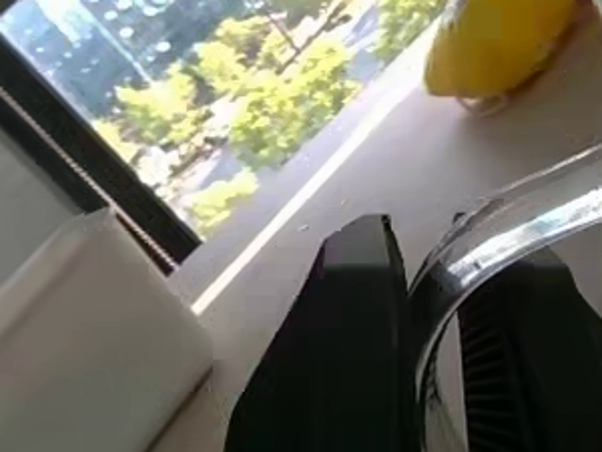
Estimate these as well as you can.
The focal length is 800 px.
how far away is point column 7, row 356 from the camera in this shot
(Unit: cm) Digits only.
Answer: 33.4
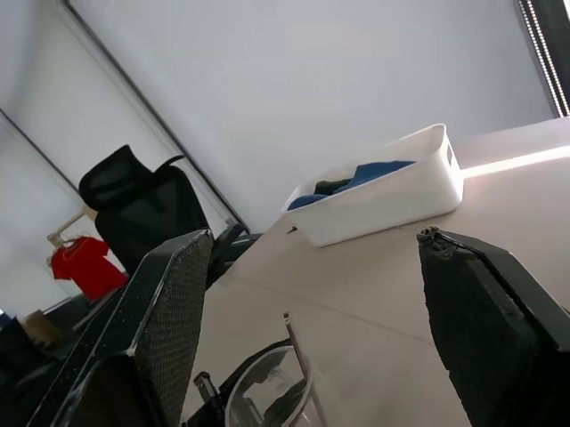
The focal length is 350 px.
how far away is point column 391, row 210 from the camera in this shot
(Unit: cm) Digits only.
Answer: 48.9
